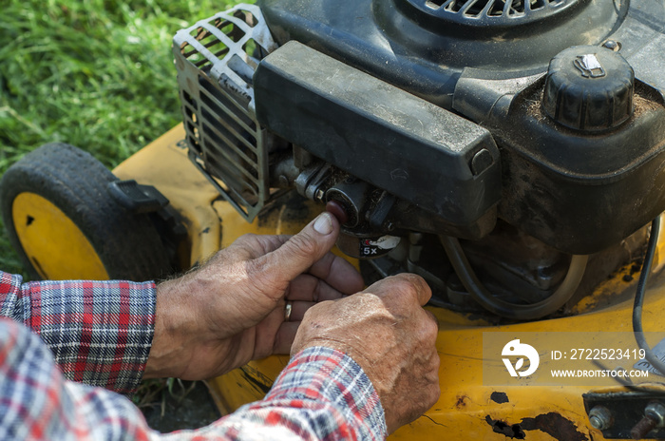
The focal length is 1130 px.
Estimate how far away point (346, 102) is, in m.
0.679
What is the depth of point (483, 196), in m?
0.664
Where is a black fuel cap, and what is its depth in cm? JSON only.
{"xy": [589, 88], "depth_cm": 62.7}
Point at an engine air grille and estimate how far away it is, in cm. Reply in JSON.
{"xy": [226, 104], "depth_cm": 79.5}
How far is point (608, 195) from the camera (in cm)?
65.5
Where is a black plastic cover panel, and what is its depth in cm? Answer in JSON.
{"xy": [379, 132], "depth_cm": 66.9}
